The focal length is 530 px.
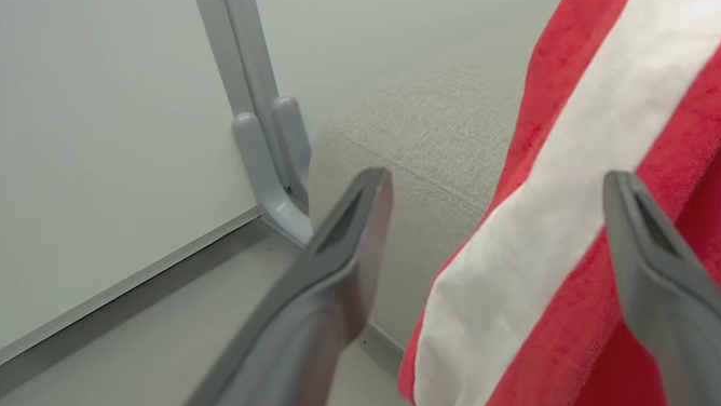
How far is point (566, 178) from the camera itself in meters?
0.11

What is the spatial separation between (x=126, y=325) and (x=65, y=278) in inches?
5.14

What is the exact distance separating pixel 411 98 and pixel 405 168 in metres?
0.10

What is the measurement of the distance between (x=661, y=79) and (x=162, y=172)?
76.1 cm

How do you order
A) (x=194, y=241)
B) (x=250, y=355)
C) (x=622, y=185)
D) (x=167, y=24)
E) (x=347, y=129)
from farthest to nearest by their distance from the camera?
1. (x=194, y=241)
2. (x=167, y=24)
3. (x=347, y=129)
4. (x=622, y=185)
5. (x=250, y=355)

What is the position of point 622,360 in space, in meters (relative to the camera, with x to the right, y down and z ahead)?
(0.059, 0.036, 0.114)

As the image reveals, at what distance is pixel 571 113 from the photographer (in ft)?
0.37

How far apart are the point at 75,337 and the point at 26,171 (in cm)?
28.7

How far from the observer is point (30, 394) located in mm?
794

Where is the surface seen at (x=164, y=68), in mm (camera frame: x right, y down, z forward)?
(-244, -174, 732)

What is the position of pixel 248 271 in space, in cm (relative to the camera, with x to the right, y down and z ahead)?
(-16.8, 10.6, 90.7)

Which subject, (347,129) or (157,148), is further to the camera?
(157,148)

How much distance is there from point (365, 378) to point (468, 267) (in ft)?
2.04

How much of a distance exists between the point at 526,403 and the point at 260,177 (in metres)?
0.79

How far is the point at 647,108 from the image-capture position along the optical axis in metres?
0.10

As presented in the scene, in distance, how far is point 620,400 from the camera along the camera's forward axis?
0.12 meters

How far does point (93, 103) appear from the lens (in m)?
0.70

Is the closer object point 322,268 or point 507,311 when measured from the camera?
point 322,268

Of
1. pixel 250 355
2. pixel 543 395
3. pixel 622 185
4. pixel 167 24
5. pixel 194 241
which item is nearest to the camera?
pixel 250 355

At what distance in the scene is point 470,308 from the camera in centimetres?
12.8

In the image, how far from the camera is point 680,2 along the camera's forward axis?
101 mm

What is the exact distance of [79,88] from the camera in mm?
684
